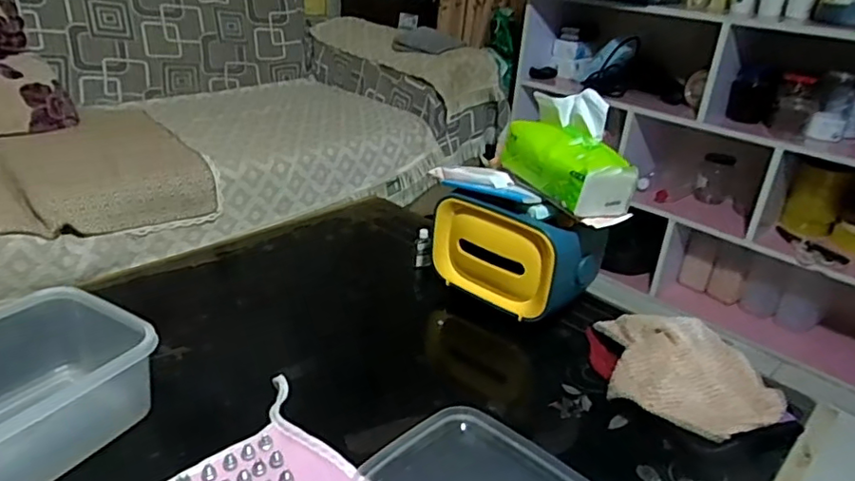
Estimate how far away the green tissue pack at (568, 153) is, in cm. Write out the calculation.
Endpoints: (502, 167), (636, 167)
Physical size ≈ 16.9 cm
Apparent size = 636 - 502 = 134 px
Focal length ≈ 600 px
Distance = focal length · physical size / apparent size = 600 · 16.9 / 134 = 75.7 cm
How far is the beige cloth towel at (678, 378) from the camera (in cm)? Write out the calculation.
Endpoints: (593, 328), (786, 406)
Physical size ≈ 24.0 cm
Apparent size = √((786 - 593)² + (406 - 328)²) = 208 px
Distance = focal length · physical size / apparent size = 600 · 24.0 / 208 = 69.2 cm
